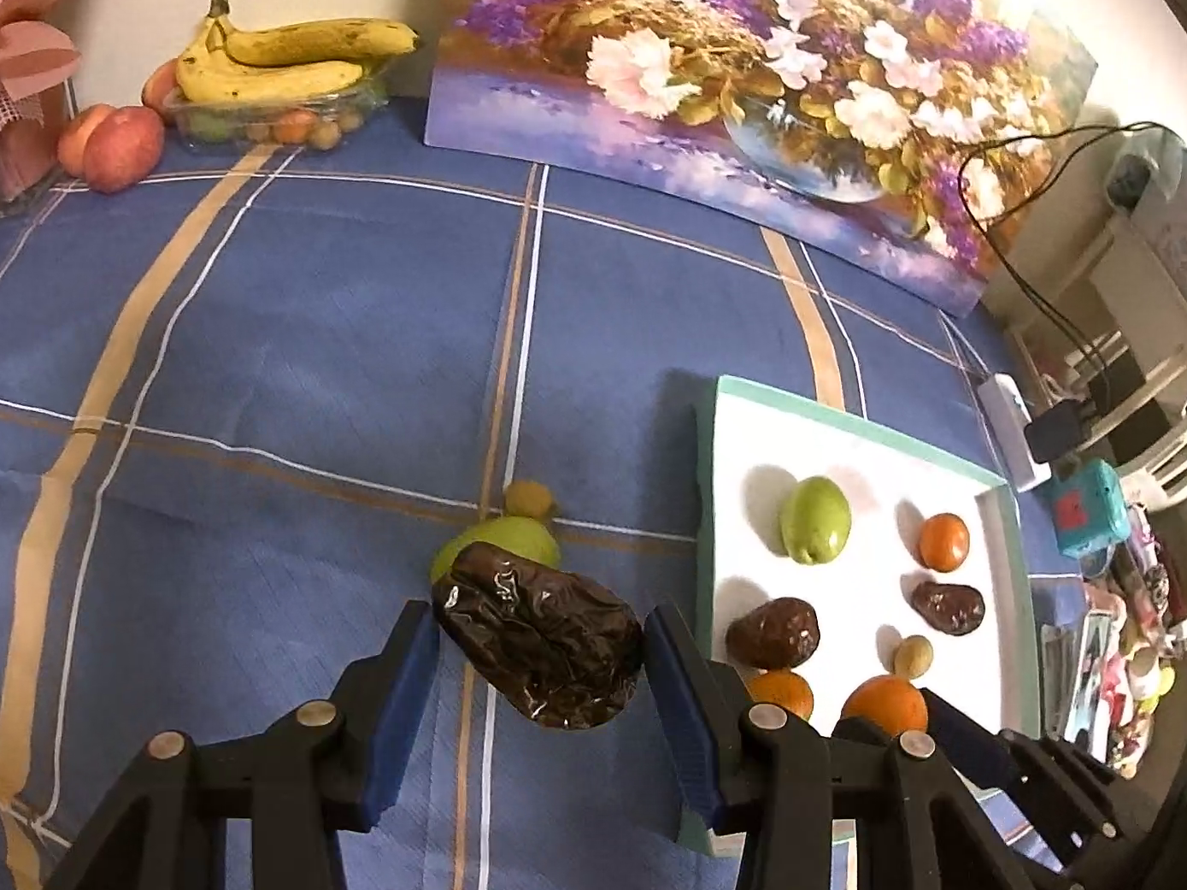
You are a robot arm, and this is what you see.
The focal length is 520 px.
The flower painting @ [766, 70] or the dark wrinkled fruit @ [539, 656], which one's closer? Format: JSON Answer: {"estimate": "dark wrinkled fruit"}
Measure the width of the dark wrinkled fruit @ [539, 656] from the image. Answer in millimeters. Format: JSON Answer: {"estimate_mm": 34}
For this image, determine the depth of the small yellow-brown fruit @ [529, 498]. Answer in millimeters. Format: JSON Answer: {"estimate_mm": 218}
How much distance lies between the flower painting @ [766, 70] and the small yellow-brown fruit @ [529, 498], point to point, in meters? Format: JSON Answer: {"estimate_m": 0.373}
